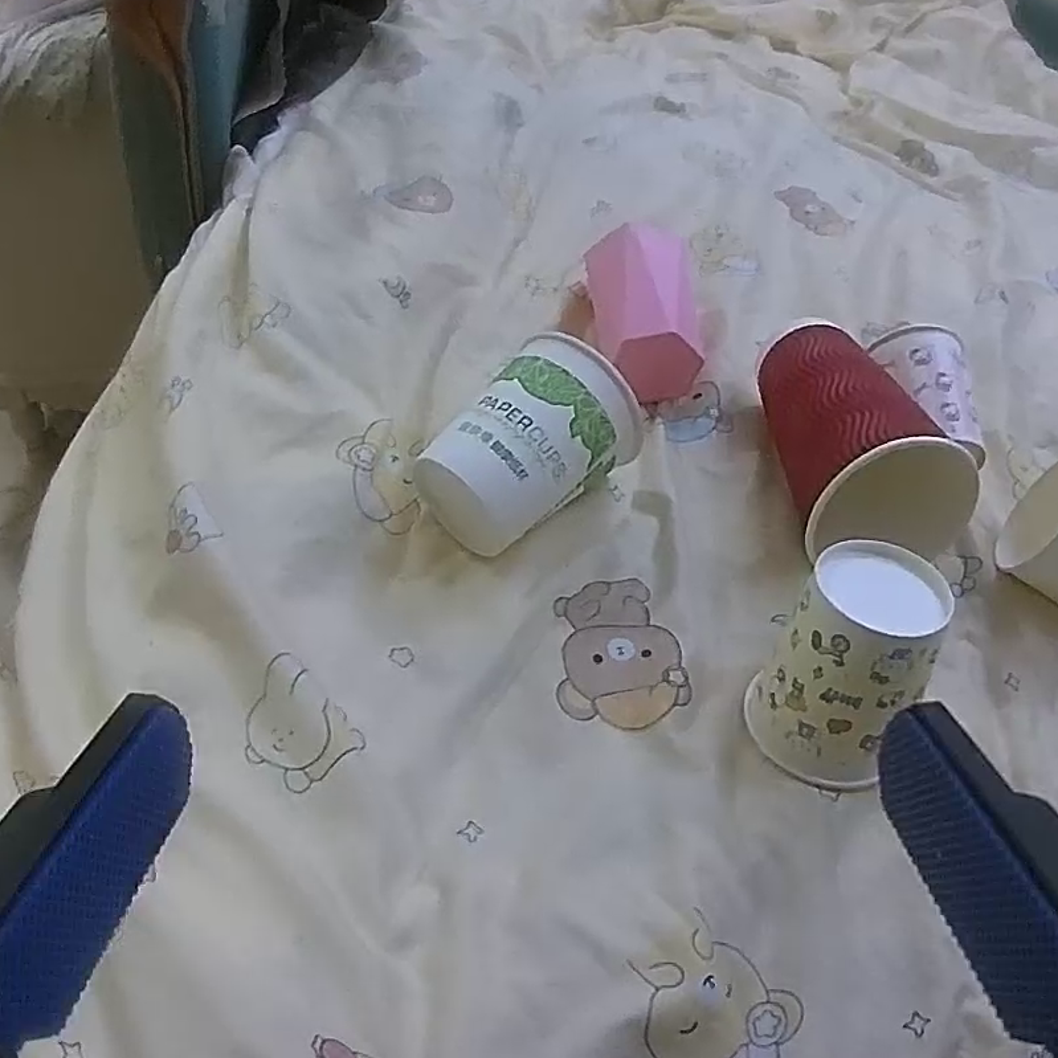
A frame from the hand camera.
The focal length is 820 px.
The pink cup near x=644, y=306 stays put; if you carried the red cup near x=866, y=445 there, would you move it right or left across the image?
Left
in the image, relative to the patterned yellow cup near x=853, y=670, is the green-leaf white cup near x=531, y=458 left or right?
Left
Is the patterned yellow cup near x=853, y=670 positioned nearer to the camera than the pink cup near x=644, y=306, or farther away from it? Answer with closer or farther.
Closer
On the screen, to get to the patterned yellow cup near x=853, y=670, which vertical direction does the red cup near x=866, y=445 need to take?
Down
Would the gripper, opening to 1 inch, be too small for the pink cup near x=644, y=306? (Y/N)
Y
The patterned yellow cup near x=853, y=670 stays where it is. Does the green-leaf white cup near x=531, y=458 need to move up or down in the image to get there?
Down
